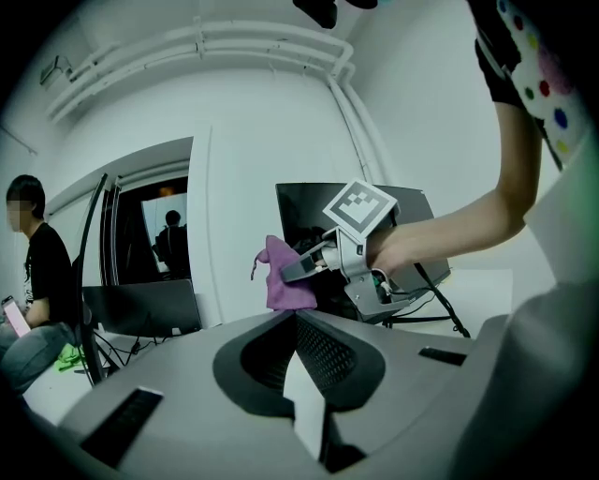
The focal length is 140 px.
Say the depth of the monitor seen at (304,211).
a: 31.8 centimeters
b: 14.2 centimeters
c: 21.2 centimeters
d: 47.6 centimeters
a
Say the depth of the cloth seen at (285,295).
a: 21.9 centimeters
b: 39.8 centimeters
a
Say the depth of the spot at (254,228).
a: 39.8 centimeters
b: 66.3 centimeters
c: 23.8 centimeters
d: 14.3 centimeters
b
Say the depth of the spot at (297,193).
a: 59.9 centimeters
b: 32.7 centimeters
b
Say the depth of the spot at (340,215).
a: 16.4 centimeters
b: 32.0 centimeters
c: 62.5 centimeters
a
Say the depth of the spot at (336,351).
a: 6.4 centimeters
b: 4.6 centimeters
a
